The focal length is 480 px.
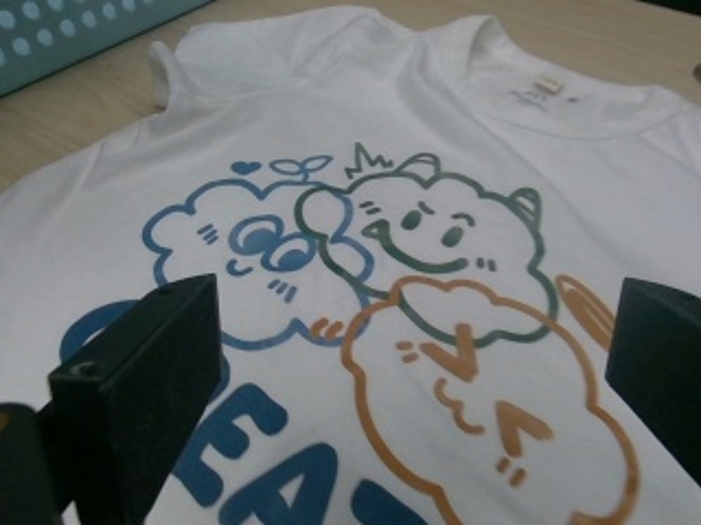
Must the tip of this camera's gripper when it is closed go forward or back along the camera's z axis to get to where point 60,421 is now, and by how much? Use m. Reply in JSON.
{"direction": "back", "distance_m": 0.050}

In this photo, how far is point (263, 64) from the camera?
0.314 m

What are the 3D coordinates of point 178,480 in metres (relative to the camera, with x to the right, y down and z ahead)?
(-0.054, 0.068, 0.149)

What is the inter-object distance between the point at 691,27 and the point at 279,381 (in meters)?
0.392

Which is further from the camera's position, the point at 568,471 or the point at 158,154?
the point at 158,154

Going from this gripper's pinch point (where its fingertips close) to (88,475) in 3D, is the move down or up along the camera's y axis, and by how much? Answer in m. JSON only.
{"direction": "down", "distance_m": 0.020}

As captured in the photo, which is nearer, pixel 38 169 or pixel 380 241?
pixel 380 241

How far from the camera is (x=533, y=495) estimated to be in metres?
0.143

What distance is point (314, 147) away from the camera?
0.255 m

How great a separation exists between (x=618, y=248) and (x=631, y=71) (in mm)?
167

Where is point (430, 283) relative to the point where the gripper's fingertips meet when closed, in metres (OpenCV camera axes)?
(0.020, 0.000, 0.083)

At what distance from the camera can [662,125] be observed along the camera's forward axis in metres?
0.260

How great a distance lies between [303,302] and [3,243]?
0.461ft

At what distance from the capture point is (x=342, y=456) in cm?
15.2

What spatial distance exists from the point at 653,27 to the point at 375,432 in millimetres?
366

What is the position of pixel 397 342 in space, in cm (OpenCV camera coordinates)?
(1.8, 3.0, 17.8)

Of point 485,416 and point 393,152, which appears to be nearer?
point 485,416

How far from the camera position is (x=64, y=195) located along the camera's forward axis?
235 millimetres

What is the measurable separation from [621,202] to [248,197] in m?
0.179

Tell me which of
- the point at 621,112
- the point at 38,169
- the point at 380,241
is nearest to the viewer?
the point at 380,241

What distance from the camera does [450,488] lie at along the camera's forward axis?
0.145 metres

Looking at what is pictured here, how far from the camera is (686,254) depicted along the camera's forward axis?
0.201 m

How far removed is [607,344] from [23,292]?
23.3cm

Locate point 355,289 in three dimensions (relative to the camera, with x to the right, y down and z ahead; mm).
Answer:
(2, 11, 194)

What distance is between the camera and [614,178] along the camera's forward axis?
0.767 ft

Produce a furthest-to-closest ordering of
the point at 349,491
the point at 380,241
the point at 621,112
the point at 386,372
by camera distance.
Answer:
1. the point at 621,112
2. the point at 380,241
3. the point at 386,372
4. the point at 349,491

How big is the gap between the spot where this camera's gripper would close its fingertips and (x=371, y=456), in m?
0.067
